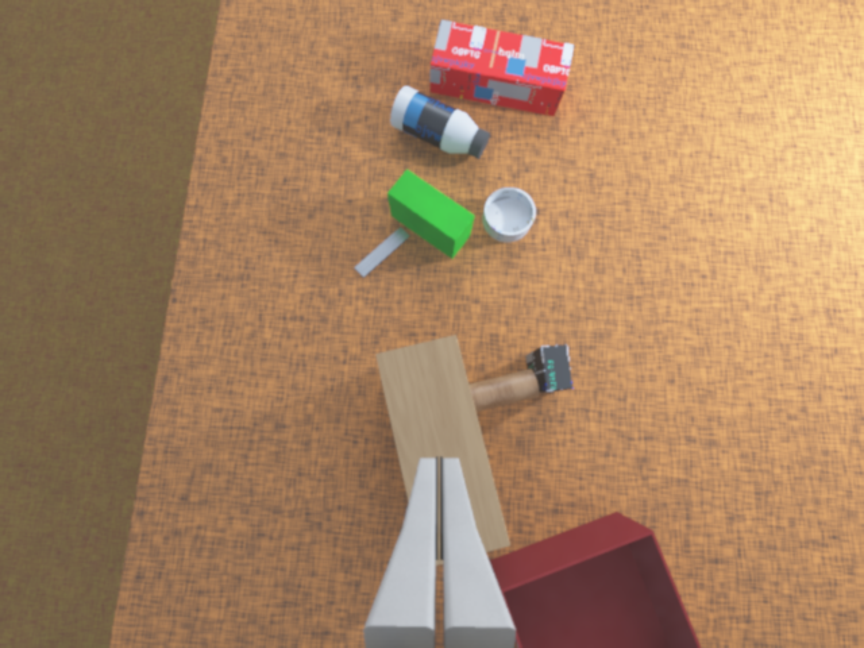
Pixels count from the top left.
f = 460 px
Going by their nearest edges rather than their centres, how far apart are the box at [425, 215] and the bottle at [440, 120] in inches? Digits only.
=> 2
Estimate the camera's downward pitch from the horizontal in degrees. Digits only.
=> 79
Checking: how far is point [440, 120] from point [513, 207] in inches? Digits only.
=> 5
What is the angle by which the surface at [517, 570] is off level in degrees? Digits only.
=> 90
